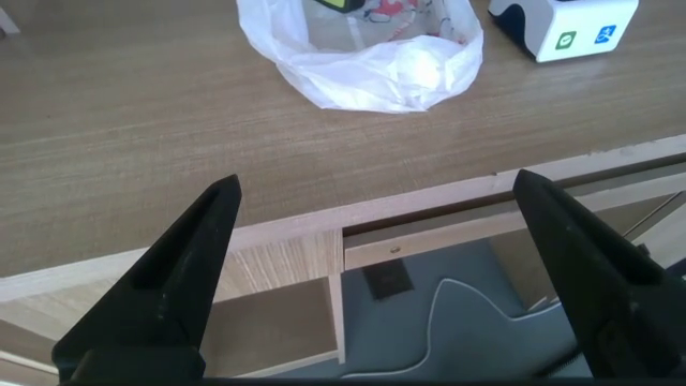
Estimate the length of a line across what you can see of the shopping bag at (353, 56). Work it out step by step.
Real size ≈ 18.9 cm
Opposite edges: (263, 56), (482, 56)
Size in the image = 482 − 263 = 219 px
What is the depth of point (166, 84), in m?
0.340
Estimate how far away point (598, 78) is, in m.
0.351
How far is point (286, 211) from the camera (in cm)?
25.4
